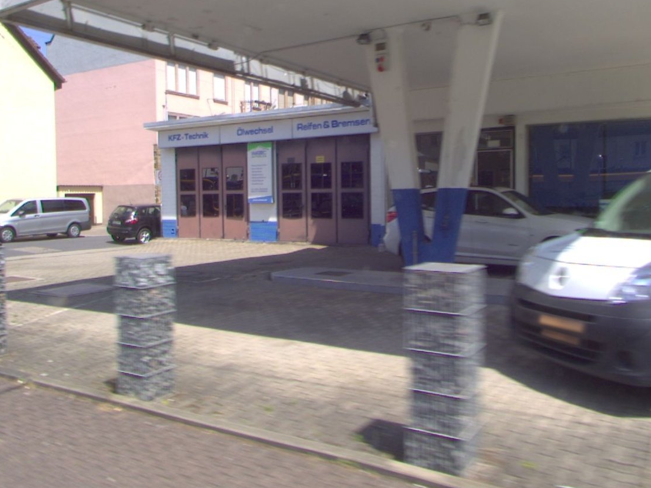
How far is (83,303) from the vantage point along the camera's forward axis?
8.25 meters

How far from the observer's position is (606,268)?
3.89 metres

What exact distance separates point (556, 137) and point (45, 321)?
1117 cm

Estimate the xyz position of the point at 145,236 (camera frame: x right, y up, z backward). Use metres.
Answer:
(-7.43, 0.33, -24.15)

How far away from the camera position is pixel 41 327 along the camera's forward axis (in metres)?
6.81

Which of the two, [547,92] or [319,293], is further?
[547,92]

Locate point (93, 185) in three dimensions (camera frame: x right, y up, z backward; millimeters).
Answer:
(-15418, 3781, -38940)

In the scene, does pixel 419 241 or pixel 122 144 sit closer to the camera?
pixel 419 241

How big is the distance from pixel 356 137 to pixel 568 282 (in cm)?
1325

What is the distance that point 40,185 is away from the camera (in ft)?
99.3

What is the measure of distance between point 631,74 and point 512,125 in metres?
2.76

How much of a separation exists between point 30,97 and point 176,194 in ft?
45.1

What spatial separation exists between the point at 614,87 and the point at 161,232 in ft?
60.4

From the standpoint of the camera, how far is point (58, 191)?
3109 cm

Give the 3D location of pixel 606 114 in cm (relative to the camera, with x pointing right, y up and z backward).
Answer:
(625, 277, -1253)

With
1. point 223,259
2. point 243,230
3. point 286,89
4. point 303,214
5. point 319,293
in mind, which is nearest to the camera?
point 319,293

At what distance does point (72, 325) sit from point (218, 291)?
255 centimetres

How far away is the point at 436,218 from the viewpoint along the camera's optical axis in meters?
10.9

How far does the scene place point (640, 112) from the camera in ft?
39.9

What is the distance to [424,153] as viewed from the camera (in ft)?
57.6

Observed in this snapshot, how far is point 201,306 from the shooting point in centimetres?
783

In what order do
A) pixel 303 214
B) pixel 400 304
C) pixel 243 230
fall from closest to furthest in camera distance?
pixel 400 304
pixel 303 214
pixel 243 230

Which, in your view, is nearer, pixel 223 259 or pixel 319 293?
pixel 319 293
